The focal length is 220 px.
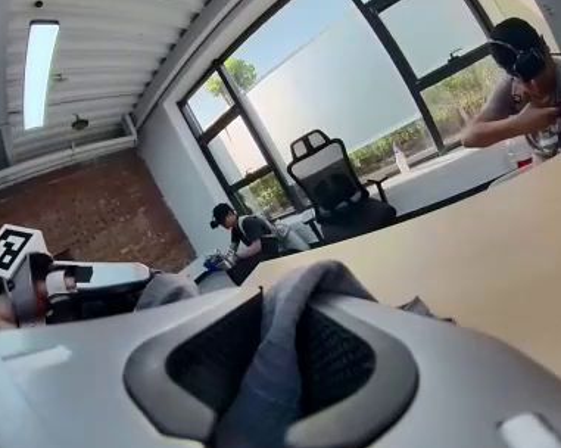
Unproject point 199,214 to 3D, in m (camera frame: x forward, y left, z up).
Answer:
(3.052, 1.150, 0.115)

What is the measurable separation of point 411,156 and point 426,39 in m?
1.080

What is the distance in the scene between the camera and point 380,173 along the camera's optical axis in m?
2.067

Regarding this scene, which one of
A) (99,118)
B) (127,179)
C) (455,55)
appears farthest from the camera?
(127,179)

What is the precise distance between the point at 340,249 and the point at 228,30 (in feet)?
7.786

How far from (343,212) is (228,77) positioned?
2002 mm

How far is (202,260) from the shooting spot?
137.85 inches

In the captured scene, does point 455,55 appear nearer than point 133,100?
Yes

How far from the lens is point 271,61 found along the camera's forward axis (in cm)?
192.8

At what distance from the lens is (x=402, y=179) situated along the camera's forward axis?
1.728m

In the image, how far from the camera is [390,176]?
76.69 inches

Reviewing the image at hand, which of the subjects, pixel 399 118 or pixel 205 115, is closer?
pixel 399 118

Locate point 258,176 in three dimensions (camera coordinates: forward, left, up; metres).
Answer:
(2.668, 0.274, 0.586)

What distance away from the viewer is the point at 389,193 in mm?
1771

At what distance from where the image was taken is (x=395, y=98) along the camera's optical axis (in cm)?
164.0

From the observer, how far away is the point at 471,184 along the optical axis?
1.424m

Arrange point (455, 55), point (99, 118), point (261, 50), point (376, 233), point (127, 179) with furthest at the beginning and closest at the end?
point (127, 179), point (99, 118), point (261, 50), point (455, 55), point (376, 233)

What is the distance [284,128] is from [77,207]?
2.838 metres

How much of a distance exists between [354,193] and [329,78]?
1.155 meters

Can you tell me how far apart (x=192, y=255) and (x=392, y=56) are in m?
3.681

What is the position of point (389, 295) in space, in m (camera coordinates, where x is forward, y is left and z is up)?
(0.357, -0.182, -0.126)

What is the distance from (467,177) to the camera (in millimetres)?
1412

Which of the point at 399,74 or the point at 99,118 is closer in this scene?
the point at 399,74
